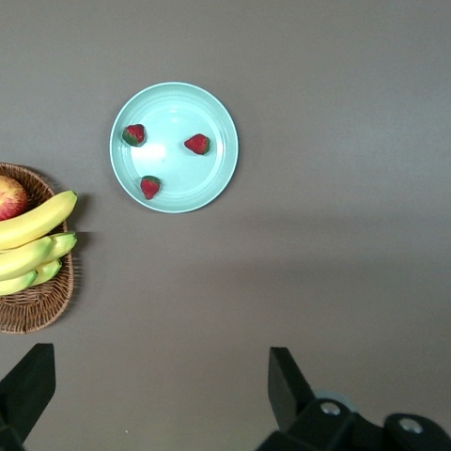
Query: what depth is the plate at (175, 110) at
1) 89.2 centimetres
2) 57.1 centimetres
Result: 2)
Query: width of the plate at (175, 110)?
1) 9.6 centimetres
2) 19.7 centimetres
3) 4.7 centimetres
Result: 2)
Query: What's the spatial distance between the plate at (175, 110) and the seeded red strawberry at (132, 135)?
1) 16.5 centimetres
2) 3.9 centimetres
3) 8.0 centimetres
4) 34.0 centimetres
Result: 3)
